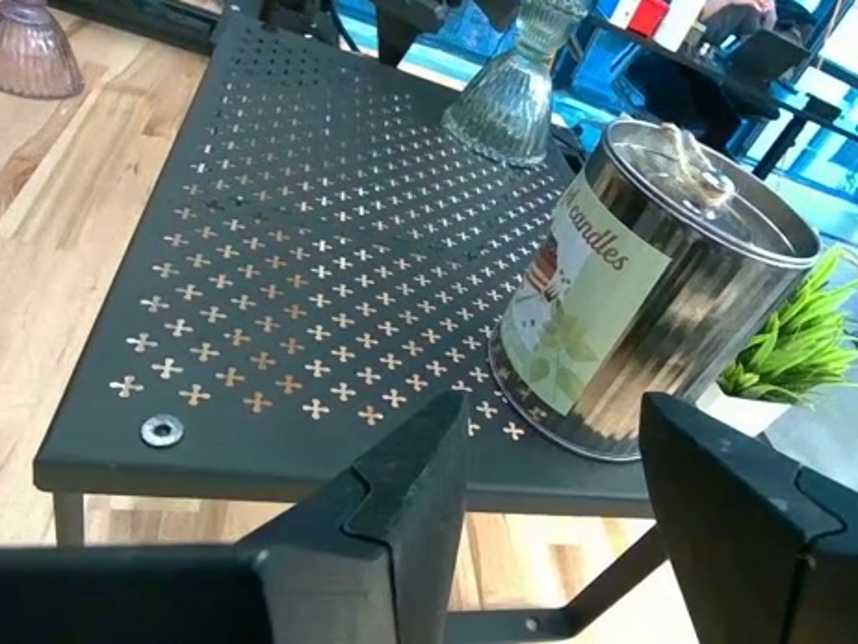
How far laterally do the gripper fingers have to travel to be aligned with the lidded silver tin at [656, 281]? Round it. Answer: 3 centimetres right
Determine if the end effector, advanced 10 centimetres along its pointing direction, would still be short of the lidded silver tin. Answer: no
